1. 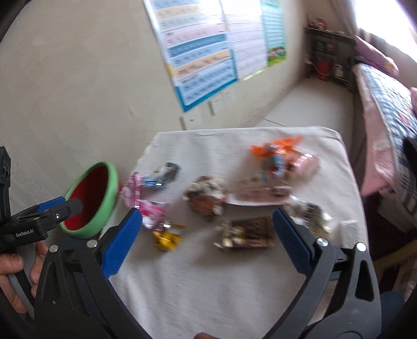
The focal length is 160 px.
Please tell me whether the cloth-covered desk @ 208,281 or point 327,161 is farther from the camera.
point 327,161
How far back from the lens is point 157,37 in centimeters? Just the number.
41.4
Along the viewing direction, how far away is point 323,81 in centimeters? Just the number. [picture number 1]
148.4
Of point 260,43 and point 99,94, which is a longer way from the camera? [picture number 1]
point 260,43
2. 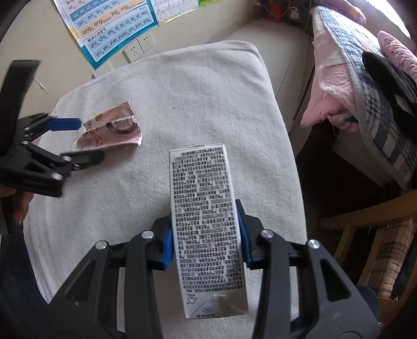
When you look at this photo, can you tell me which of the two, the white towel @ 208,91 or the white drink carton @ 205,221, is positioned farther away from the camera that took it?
white towel
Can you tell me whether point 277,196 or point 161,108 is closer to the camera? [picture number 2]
point 277,196
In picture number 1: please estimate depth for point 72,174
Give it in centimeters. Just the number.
41.0
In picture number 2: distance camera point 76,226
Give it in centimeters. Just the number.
15.2
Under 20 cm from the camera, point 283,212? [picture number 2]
Yes.
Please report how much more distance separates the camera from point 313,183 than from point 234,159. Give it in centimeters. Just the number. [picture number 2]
18.6
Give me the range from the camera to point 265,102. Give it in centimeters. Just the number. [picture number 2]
18.5
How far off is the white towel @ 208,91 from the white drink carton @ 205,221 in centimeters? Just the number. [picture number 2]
17.6
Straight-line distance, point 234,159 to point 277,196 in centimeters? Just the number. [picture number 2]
5.7
